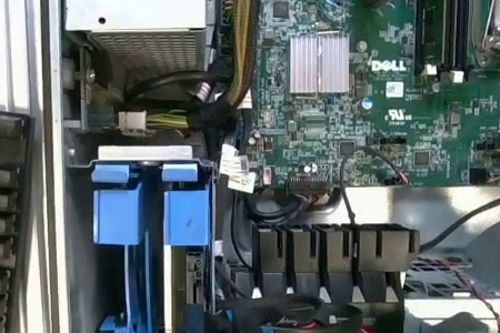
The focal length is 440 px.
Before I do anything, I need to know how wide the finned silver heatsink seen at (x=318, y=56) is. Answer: 4.4 centimetres or so.
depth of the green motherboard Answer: Its depth is about 33.6 centimetres.
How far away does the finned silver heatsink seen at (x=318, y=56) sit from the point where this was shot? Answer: Looks like 32.8 centimetres.
